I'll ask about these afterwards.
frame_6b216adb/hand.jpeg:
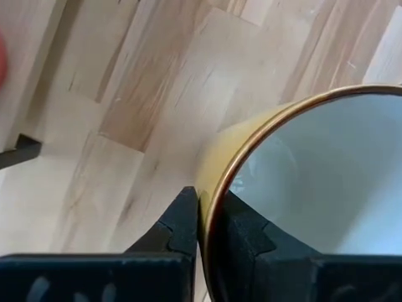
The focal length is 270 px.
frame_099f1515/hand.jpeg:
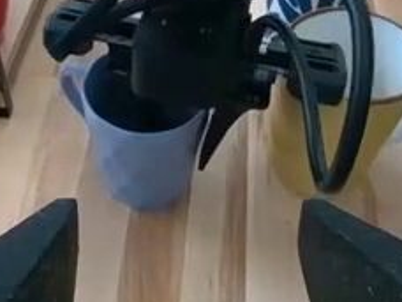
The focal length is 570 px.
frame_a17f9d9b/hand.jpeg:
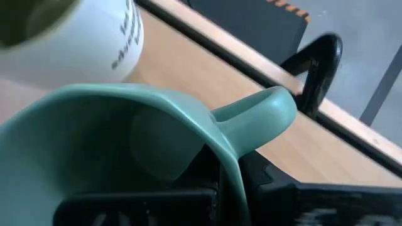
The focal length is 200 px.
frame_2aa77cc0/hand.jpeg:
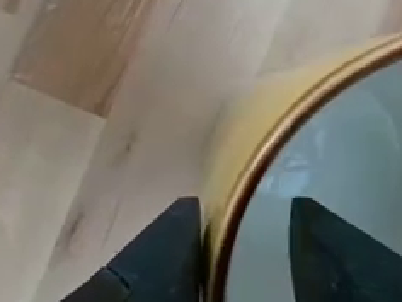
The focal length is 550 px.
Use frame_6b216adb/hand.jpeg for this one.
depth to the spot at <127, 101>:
19.6 centimeters
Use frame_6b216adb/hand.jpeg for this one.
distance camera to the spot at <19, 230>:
19.6 centimeters
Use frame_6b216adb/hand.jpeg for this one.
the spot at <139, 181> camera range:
20.3 centimeters
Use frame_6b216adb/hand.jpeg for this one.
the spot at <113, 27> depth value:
19.0 centimeters
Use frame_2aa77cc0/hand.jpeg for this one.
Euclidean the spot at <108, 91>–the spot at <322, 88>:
12.7 centimeters
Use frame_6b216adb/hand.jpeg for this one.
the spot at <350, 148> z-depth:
12.8 centimeters
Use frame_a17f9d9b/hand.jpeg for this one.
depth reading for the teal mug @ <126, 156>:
12.6 centimeters
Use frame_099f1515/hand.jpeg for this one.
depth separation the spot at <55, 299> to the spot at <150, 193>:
32.9 centimeters
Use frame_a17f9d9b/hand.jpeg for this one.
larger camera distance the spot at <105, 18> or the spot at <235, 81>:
The spot at <235, 81>
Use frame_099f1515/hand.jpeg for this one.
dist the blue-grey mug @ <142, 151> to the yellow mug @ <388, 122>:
16.2 centimeters
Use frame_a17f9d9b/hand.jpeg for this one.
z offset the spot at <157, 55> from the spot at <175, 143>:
5.4 centimeters
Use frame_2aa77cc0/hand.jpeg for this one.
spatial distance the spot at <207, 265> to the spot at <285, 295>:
3.4 centimeters
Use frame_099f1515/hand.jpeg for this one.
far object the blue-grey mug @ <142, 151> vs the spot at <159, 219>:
The spot at <159, 219>
